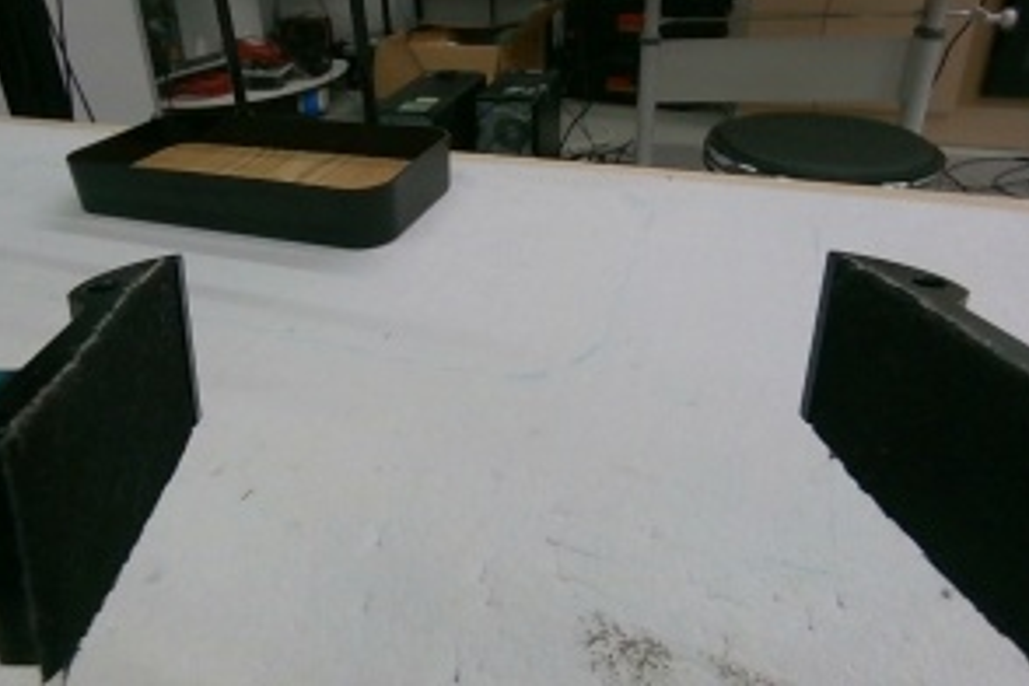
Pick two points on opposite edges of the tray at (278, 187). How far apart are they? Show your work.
Physical size ≈ 20.0 cm
Opposite edges: (68, 162), (441, 191)
Apparent size = √((441 − 68)² + (191 − 162)²) = 374 px
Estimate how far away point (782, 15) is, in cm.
221.3
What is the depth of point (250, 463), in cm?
22.6
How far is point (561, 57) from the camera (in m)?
2.843
